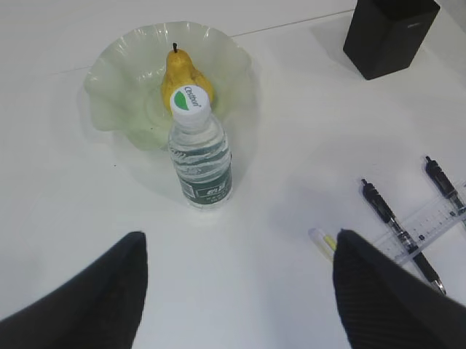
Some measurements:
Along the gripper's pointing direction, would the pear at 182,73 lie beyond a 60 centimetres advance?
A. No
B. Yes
A
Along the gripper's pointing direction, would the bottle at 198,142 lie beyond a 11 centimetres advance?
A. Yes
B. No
A
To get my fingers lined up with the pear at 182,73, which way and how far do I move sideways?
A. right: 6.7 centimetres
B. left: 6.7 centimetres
B
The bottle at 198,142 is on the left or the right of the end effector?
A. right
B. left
B
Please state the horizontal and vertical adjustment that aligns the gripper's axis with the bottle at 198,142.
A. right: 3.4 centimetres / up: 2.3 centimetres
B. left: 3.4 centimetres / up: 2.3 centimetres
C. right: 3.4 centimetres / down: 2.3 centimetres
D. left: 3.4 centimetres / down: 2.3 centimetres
D
